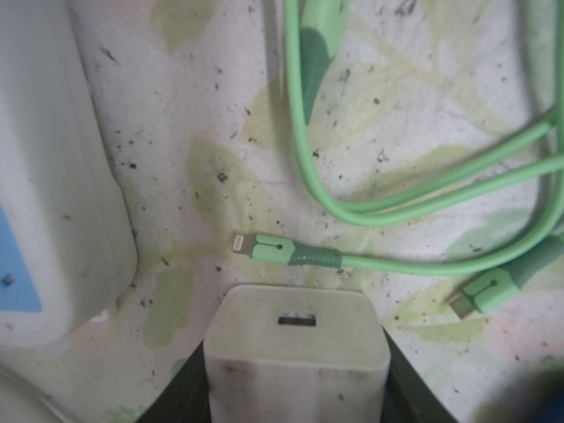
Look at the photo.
Prompt: The white charger block at (296, 348) within 54 millimeters of the fingers' ends? Format: JSON
Response: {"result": true}

